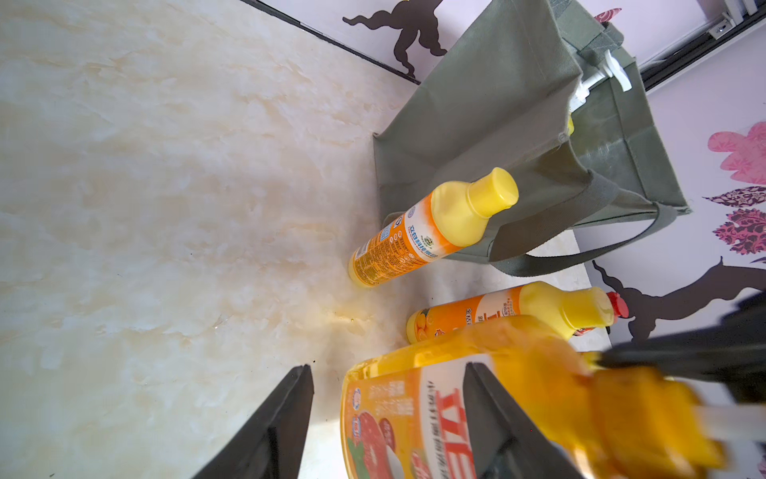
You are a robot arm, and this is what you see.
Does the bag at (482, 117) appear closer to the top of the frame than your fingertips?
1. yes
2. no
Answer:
1
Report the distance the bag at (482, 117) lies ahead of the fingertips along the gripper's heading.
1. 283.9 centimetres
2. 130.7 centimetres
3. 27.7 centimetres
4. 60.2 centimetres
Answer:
3
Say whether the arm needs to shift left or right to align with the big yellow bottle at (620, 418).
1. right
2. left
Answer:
1
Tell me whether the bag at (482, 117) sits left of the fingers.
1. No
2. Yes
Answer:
1
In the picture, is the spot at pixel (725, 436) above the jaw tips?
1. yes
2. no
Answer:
2
